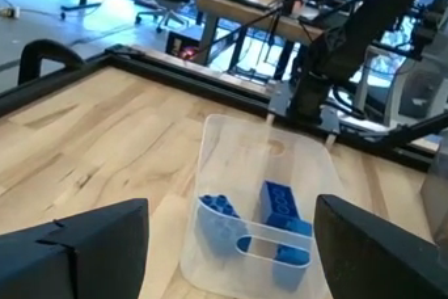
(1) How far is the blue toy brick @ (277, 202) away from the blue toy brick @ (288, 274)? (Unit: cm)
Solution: Around 12.3 cm.
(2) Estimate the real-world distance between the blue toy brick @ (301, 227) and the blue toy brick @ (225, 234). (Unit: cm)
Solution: Just about 11.9 cm.
